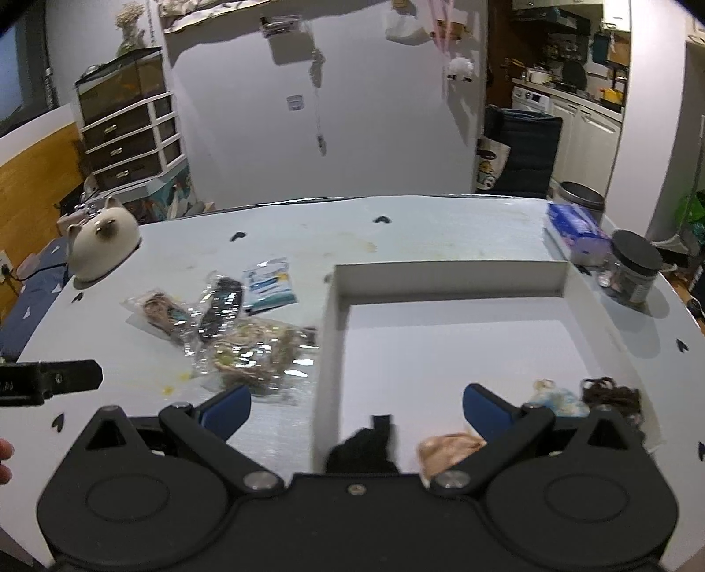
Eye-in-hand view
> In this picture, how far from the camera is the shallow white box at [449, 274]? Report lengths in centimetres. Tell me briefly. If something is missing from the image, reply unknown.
Depth: 39.9 centimetres.
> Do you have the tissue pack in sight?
yes
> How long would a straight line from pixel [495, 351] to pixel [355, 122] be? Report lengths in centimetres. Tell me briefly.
Close to 103.8 centimetres.
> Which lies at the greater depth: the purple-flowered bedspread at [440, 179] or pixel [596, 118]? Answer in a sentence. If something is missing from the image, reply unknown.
unknown
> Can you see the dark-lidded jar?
yes
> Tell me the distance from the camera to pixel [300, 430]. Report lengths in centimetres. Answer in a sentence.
The camera is 29.4 centimetres from pixel [300, 430].
